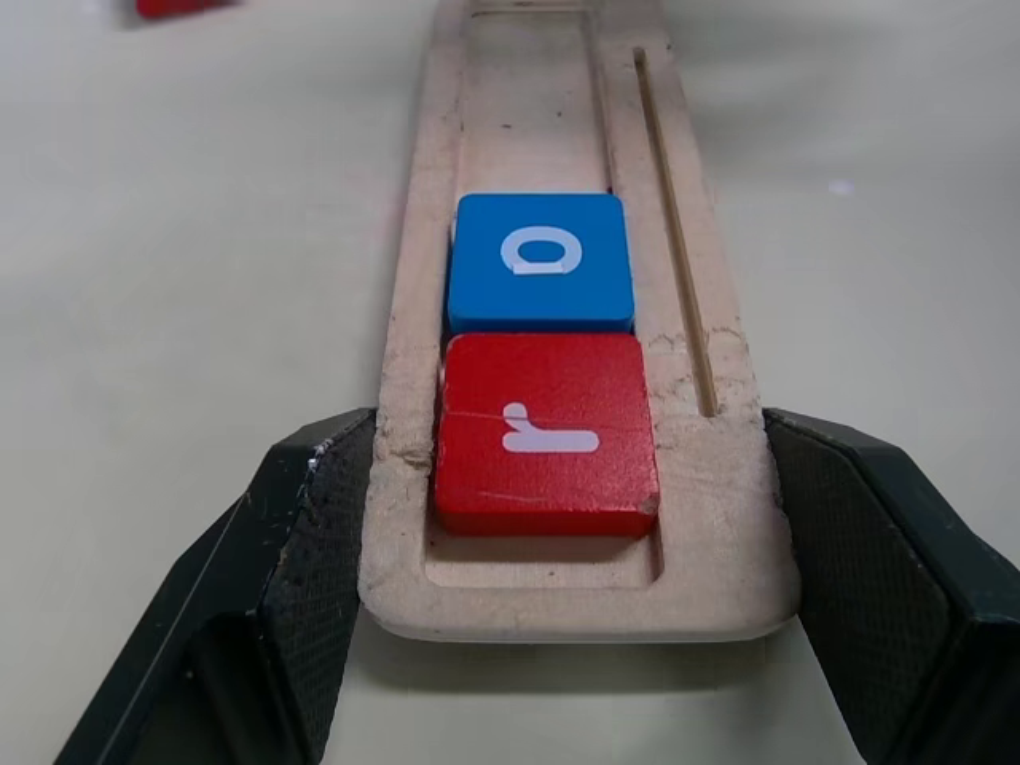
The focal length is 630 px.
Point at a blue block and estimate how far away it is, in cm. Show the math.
Location: (539, 263)
Edges: (451, 263), (628, 263)
Apparent span = 628 - 451 = 177 px
Real span ≈ 3.0 cm
Distance = focal length · real span / apparent span = 630 · 3.0 / 177 = 10.7 cm
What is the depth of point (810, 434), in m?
0.086
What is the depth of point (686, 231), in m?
0.113
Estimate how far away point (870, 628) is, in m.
0.068
